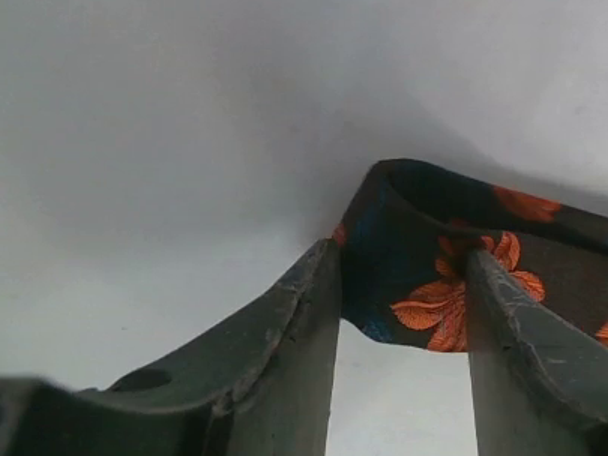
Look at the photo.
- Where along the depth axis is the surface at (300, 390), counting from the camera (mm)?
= 102
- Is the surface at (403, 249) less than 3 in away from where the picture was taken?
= No
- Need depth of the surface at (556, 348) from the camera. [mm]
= 85
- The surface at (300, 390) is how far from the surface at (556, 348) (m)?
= 0.039
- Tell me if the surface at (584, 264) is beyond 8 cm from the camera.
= Yes
